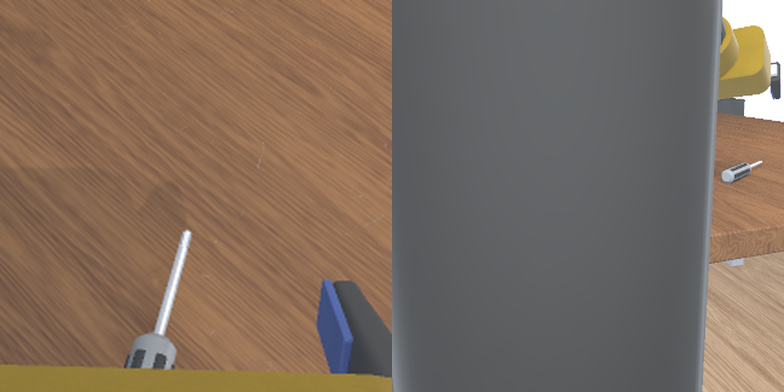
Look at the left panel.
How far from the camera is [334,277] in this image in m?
0.326

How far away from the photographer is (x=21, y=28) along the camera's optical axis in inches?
15.66

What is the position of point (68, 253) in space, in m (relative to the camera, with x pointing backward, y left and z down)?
(-0.306, 0.060, 0.027)

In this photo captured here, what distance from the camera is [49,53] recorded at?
0.389 m

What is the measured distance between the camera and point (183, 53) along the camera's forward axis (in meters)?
0.411

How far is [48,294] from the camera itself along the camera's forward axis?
29.1cm

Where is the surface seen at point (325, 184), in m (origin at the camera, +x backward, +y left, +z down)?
(-0.364, -0.071, -0.006)

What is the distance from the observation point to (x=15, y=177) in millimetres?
328

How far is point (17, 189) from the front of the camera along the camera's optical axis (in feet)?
1.062

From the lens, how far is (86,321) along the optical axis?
0.286 meters

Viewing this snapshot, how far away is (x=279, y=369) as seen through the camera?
290 mm
